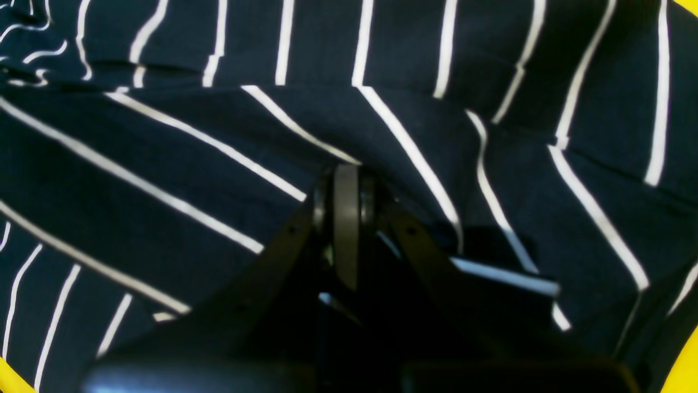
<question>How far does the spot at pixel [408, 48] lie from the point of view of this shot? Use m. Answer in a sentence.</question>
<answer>The spot at pixel [408, 48] has a depth from the camera of 0.117 m.</answer>
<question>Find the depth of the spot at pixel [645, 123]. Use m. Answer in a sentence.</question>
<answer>The camera sees the spot at pixel [645, 123] at a depth of 0.110 m.</answer>
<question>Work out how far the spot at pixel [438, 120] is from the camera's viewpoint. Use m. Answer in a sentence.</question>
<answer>The distance between the lens and the spot at pixel [438, 120] is 0.116 m.</answer>
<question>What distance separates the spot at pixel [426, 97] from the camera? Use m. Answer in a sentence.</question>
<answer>In camera coordinates, the spot at pixel [426, 97] has a depth of 0.117 m.</answer>
